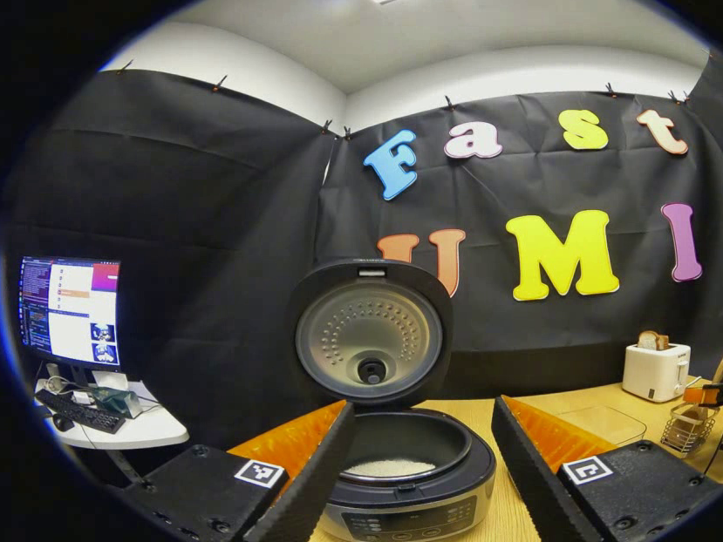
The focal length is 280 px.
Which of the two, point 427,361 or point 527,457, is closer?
point 527,457

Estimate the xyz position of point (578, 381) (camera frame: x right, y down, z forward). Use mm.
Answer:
(594, 357, 542)

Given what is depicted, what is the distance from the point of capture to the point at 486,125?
0.84 meters

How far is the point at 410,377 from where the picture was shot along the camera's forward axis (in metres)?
0.36

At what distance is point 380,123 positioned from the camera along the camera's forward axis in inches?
44.72

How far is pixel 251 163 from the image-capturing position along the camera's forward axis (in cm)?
92.7

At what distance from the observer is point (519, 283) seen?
693 millimetres

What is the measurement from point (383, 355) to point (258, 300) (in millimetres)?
694

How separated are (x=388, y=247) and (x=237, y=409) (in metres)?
0.84

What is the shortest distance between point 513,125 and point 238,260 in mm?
1110

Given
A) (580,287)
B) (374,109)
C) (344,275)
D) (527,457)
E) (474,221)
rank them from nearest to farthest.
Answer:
1. (527,457)
2. (344,275)
3. (580,287)
4. (474,221)
5. (374,109)

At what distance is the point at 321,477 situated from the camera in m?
0.08

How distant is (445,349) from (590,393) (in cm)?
57.0

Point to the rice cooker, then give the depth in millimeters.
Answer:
[404, 484], 167 millimeters

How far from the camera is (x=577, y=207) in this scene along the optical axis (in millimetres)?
604

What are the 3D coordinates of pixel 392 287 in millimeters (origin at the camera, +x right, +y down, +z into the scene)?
(35, 21, 318)

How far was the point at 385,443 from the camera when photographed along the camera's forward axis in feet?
1.02

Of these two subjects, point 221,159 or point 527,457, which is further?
point 221,159
